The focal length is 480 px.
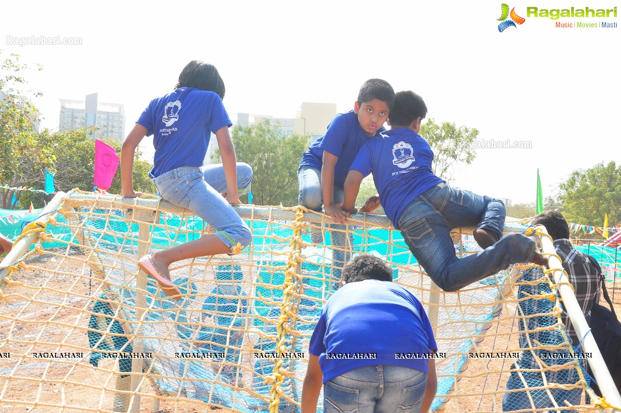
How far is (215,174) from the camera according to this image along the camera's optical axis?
2855mm

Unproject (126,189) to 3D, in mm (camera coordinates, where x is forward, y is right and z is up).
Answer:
(2777, -1076, 100)

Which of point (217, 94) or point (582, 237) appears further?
point (582, 237)

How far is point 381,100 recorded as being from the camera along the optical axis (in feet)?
8.33

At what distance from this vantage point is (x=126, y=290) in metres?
3.37

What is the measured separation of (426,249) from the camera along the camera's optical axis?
90.3 inches

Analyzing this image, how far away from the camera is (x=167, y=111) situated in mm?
2609

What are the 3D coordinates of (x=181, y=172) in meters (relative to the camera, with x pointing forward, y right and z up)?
(2.53, -0.68, 0.18)

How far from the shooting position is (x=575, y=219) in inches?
854

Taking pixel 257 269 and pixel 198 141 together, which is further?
pixel 257 269

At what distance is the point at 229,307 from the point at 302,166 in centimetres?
116

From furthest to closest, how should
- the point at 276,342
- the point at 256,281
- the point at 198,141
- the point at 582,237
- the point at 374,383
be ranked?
the point at 582,237 → the point at 256,281 → the point at 198,141 → the point at 276,342 → the point at 374,383

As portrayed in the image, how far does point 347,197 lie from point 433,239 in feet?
1.67

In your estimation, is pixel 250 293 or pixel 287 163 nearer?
pixel 250 293

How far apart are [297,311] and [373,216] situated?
667 mm

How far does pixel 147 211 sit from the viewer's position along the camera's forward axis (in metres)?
2.82

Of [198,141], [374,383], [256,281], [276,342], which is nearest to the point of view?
[374,383]

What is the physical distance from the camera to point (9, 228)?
733 cm

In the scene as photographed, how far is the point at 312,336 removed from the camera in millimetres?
1729

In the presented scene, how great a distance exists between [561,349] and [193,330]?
2.02 meters

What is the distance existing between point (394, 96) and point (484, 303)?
1.21 metres

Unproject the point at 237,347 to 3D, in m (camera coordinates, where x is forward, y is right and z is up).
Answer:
(2.22, -0.34, -0.66)

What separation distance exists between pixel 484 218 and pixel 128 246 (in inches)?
93.0
